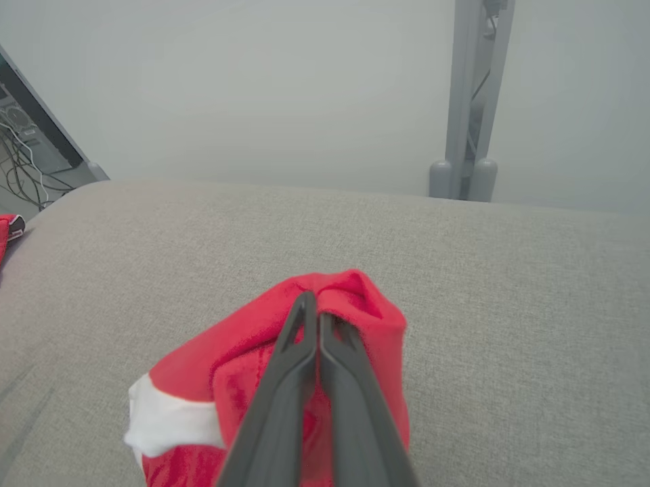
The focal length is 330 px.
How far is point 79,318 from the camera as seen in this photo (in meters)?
0.334

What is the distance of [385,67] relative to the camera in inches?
21.63

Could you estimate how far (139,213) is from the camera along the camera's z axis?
1.543 ft

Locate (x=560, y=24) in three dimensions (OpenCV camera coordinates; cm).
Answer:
(30.4, -28.2, 44.5)

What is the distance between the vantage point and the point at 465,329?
0.834 feet

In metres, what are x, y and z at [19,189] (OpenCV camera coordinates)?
(-1.423, -0.253, 1.488)

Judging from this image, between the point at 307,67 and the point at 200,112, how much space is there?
0.888ft

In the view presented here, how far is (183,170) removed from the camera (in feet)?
2.810

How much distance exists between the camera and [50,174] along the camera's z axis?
4.868 feet

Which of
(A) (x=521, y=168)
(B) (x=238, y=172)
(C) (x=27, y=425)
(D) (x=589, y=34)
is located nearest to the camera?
(C) (x=27, y=425)

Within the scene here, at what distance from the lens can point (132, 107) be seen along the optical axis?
0.758 m

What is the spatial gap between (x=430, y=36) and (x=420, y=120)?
125 millimetres

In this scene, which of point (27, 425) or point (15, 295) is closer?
point (27, 425)

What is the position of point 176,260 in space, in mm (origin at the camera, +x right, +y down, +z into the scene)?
(-169, 19, 371)

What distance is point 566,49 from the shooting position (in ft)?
1.514

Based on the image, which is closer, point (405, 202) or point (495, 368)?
point (495, 368)

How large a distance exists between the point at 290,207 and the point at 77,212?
36.5cm

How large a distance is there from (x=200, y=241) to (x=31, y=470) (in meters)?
0.256

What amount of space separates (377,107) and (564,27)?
10.65 inches

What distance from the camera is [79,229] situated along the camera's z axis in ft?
1.532

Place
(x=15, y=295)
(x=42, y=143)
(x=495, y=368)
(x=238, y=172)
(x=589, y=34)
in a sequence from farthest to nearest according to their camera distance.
(x=42, y=143) > (x=238, y=172) > (x=589, y=34) > (x=15, y=295) > (x=495, y=368)

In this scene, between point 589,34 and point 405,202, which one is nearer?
point 405,202

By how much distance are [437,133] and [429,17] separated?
17.5cm
